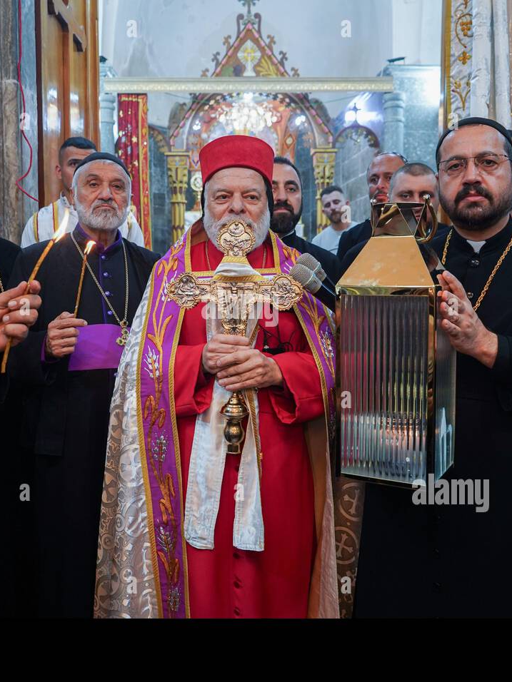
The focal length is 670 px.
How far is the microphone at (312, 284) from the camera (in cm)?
249.6
